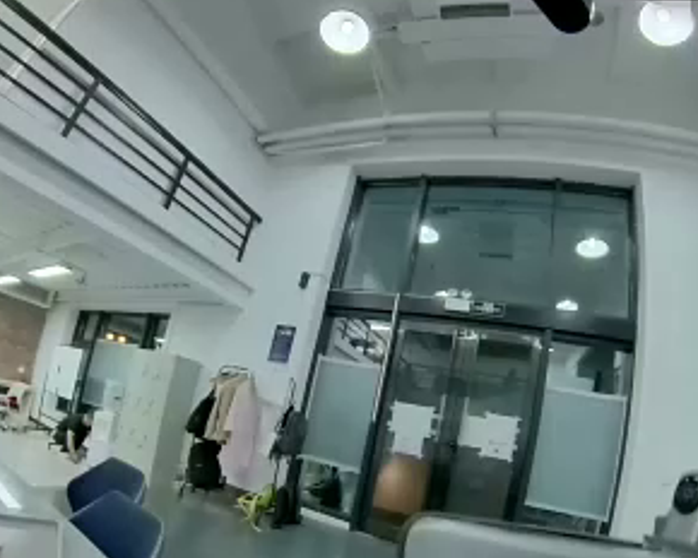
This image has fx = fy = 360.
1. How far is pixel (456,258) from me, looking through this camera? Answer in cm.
432.9
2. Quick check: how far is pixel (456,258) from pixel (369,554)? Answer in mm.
3380
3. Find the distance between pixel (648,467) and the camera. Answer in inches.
88.9
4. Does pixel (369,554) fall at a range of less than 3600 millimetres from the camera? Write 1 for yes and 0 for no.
1
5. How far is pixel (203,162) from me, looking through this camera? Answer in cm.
442.7
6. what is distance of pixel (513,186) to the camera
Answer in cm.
450.2
